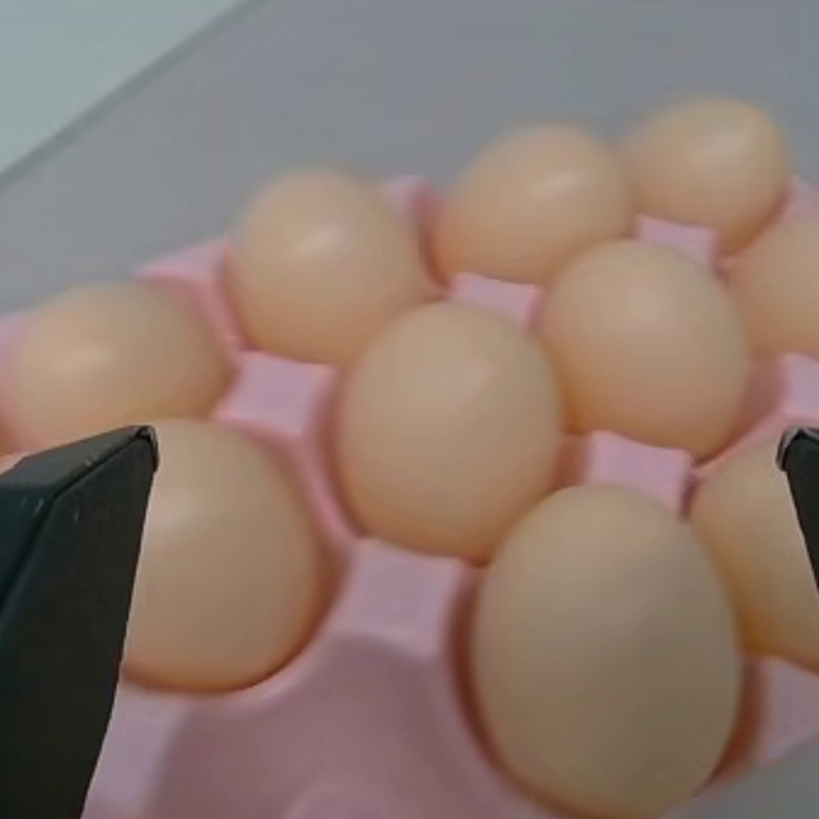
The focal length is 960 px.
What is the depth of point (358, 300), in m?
0.180
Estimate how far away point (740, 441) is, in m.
0.173
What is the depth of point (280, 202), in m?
0.185
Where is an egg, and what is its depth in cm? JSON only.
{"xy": [603, 657], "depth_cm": 12.9}
